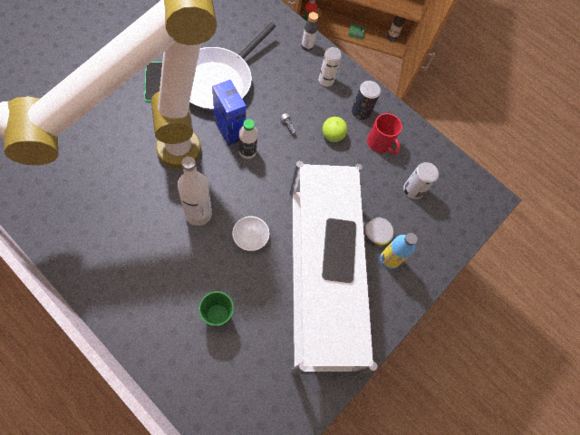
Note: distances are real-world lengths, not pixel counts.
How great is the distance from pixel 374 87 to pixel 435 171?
324 mm

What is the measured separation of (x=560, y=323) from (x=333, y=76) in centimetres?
159.0

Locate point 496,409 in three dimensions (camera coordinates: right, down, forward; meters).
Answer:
(0.874, 0.812, 1.953)

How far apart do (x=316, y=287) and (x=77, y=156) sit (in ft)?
2.67

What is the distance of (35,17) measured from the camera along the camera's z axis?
1530 millimetres

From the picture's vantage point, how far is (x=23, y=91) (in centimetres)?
141.8

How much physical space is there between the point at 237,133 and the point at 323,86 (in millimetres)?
364

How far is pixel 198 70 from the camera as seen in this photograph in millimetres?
1514

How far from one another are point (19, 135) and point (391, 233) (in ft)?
3.13

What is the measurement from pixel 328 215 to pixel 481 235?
53.7cm

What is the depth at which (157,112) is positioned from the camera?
3.926ft

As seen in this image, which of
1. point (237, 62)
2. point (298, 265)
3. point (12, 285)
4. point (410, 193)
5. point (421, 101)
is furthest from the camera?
point (421, 101)

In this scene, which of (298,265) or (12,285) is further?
(12,285)

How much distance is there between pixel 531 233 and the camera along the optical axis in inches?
90.33

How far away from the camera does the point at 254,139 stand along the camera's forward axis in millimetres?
1320

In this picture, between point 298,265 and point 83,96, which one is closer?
point 83,96

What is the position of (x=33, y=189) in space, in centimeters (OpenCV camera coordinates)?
(-72.6, -7.8, 130.1)

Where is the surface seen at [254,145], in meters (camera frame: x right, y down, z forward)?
(-0.105, -0.212, 1.354)

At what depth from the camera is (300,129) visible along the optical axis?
147.4 centimetres

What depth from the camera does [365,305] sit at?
1.09 m

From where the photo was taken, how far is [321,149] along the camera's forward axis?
145.4 cm

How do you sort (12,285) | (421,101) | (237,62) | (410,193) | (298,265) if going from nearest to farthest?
(298,265) < (410,193) < (237,62) < (12,285) < (421,101)
